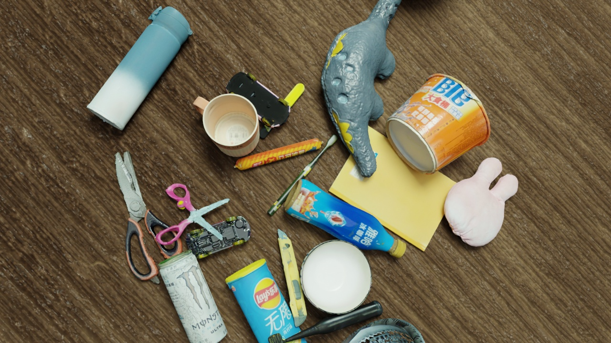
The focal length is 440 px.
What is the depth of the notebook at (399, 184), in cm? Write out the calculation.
Edges: (349, 156), (443, 217)
True span across the view ≈ 20.3 cm
Apparent span = √((443 − 349)² + (217 − 156)²) = 112 px
Depth = focal length × true span ÷ apparent span = 440 × 20.3 ÷ 112 = 79.8 cm
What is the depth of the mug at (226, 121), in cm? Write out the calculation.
Edges: (196, 98), (254, 149)
True span across the view ≈ 12.5 cm
Apparent span = √((254 − 196)² + (149 − 98)²) = 77 px
Depth = focal length × true span ÷ apparent span = 440 × 12.5 ÷ 77 = 71.4 cm
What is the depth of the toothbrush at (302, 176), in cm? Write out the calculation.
Edges: (336, 135), (268, 215)
True span across the view ≈ 18.4 cm
Apparent span = √((336 − 268)² + (215 − 135)²) = 105 px
Depth = focal length × true span ÷ apparent span = 440 × 18.4 ÷ 105 = 77.1 cm
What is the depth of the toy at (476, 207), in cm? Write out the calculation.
Edges: (513, 174), (454, 233)
True span across the view ≈ 15.1 cm
Apparent span = √((513 − 454)² + (233 − 174)²) = 83 px
Depth = focal length × true span ÷ apparent span = 440 × 15.1 ÷ 83 = 80.0 cm
